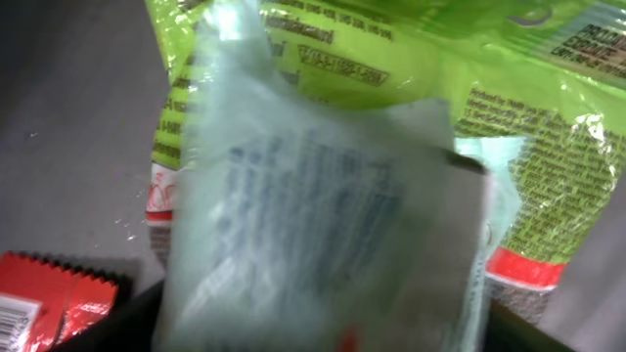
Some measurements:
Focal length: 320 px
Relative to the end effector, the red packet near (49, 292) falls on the left.
